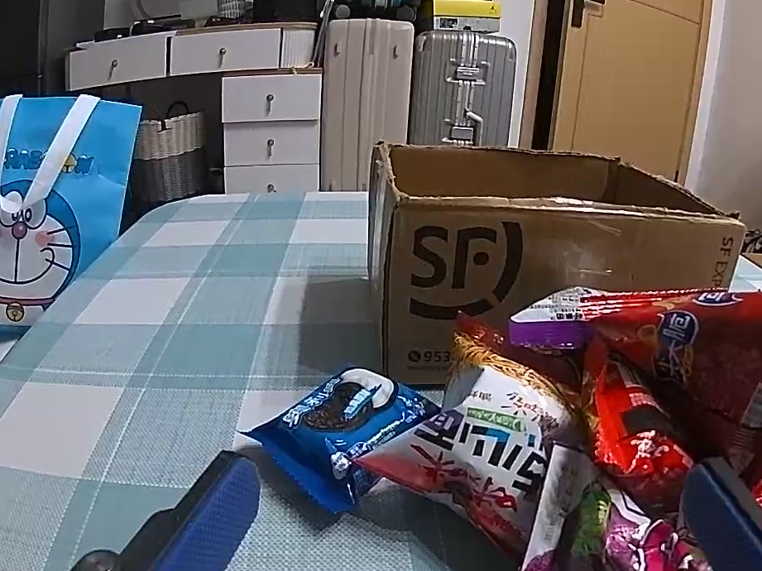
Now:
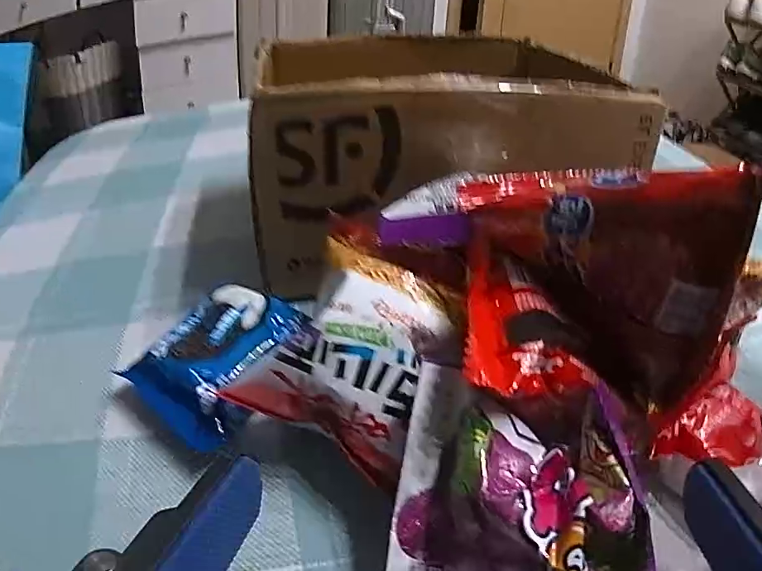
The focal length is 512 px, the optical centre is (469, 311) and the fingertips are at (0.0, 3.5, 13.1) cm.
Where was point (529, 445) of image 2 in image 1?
[636, 516]
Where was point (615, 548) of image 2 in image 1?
out of view
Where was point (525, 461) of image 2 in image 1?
[632, 529]
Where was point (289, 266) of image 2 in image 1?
[409, 357]
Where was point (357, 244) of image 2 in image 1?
[481, 342]
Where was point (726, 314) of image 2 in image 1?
out of view
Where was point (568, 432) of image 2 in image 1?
[666, 507]
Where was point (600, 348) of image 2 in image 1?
[695, 439]
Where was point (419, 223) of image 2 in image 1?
[542, 328]
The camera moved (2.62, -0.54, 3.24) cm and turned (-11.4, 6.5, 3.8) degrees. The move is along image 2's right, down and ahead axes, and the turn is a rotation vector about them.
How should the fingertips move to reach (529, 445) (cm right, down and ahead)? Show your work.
In image 1: (636, 516)
Lens distortion: too large to triangulate
Depth by eye ≈ 13.6 cm
Right of the camera = (x - centre x) · depth / focal length = (529 - 469) · 13.6 / 512 = 1.6 cm
Down from the camera = (y - centre y) · depth / focal length = (445 - 311) · 13.6 / 512 = 3.6 cm
From the fingertips = (right, down, depth) - fingertips = (1.6, 3.6, 13.6) - (0.0, 3.5, 13.1) = (1.6, 0.1, 0.5) cm
Between the fingers? yes
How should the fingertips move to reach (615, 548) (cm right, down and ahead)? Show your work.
In image 1: out of view, so can't triangulate
Depth by eye ≈ 11.8 cm
Right of the camera ≈ 3.8 cm
Down from the camera ≈ 6.1 cm
From the fingertips = (right, down, depth) - fingertips = (3.8, 6.1, 11.8) - (0.0, 3.5, 13.1) = (3.8, 2.6, -1.3) cm
Between the fingers? no
